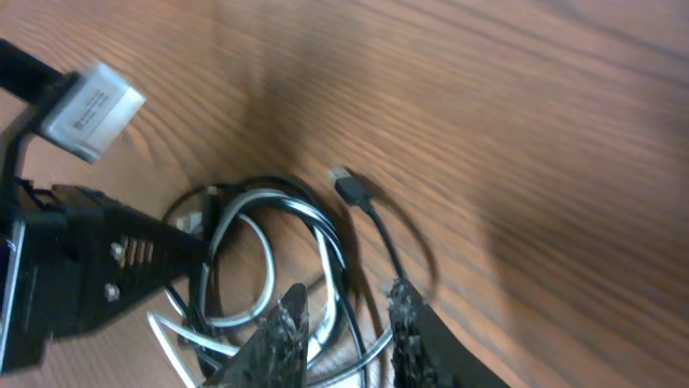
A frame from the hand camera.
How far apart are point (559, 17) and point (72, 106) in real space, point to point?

I get 268 mm.

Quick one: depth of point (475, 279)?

It's about 182 mm away.

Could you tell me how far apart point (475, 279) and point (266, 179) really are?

It comes to 151 mm.

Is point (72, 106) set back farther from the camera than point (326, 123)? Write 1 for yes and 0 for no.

0

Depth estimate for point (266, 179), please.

About 250 mm from the camera.

